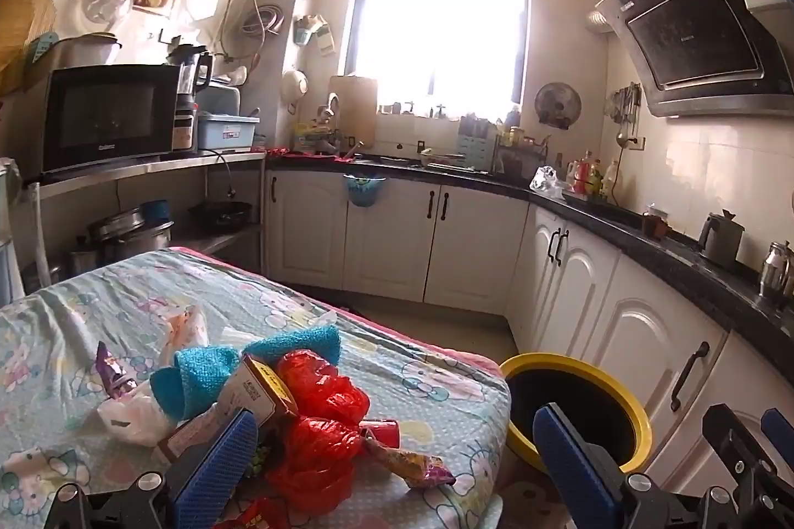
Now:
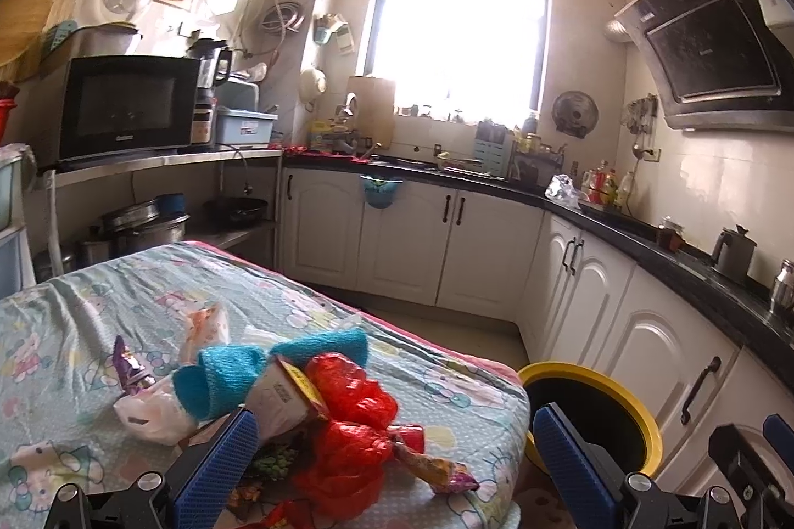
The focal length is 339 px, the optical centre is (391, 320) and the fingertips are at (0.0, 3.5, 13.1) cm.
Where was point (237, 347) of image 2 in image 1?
[212, 348]
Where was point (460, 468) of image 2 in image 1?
[435, 462]
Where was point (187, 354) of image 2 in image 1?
[167, 357]
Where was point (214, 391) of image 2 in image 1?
[189, 391]
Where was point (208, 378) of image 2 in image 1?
[183, 378]
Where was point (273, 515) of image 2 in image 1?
[248, 512]
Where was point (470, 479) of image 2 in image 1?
[446, 473]
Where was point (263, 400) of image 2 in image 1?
[233, 398]
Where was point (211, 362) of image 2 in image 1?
[185, 363]
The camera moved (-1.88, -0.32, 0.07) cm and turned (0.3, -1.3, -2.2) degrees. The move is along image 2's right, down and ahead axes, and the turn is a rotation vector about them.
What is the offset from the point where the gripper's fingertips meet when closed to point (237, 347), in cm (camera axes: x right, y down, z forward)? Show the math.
In image 1: (212, 348)
Lens distortion: too large to triangulate
Depth ≈ 25.2 cm
Right of the camera ≈ -12.3 cm
Down from the camera ≈ 2.2 cm
From the fingertips = (right, down, depth) − fingertips = (-12.3, 2.2, 25.2) − (0.0, 3.5, 13.1) = (-12.3, -1.3, 12.1) cm
If I closed now, would that point be between the fingertips? no
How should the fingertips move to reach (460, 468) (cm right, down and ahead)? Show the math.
In image 1: (435, 462)
Lens distortion: too large to triangulate
Depth ≈ 24.5 cm
Right of the camera ≈ 5.4 cm
Down from the camera ≈ 11.7 cm
From the fingertips = (right, down, depth) − fingertips = (5.4, 11.7, 24.5) − (0.0, 3.5, 13.1) = (5.4, 8.2, 11.4) cm
If I closed now, would that point be between the fingertips? no
